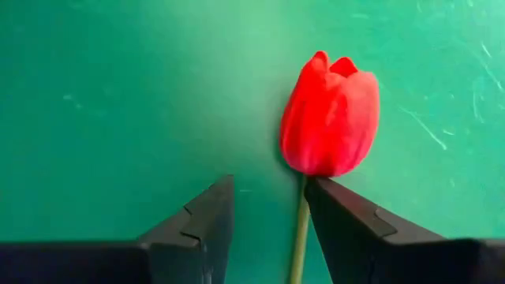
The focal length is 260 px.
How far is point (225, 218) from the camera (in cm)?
7.8
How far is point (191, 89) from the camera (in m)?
0.119
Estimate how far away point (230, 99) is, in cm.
11.9
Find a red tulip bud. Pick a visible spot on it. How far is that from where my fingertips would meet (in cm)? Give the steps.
Where the fingertips would meet: at (275, 183), depth ≈ 10.9 cm
Red tulip bud: at (330, 117), depth ≈ 8.9 cm
Ahead = object depth - fingertip depth = 8.9 - 10.9 = -2.0 cm
Right of the fingertips ≈ 1.7 cm
Down from the fingertips ≈ -2.6 cm
Distance = sqrt(ahead^2 + right^2 + down^2) = sqrt((-2.0)^2 + 1.7^2 + (-2.6)^2) = 3.7 cm
